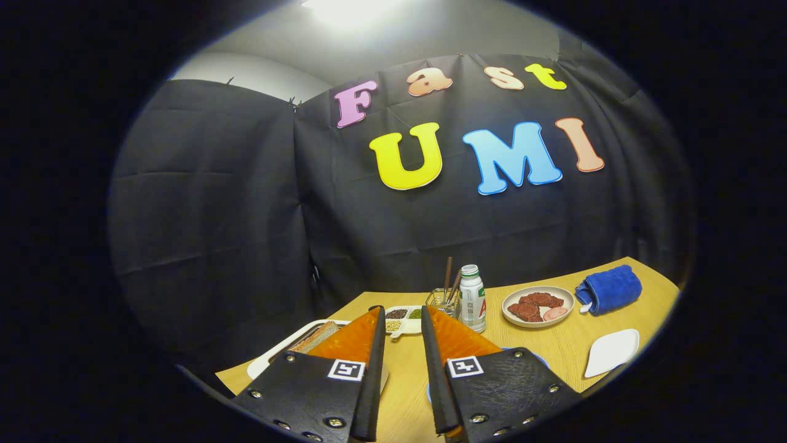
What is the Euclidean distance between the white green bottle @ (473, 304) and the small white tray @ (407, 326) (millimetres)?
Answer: approx. 204 millimetres
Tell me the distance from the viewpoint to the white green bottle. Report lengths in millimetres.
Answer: approx. 395 millimetres
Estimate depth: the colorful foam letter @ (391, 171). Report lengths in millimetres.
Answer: approx. 841 millimetres
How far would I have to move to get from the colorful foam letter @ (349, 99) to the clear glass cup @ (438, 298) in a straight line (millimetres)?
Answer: approx. 1179 millimetres
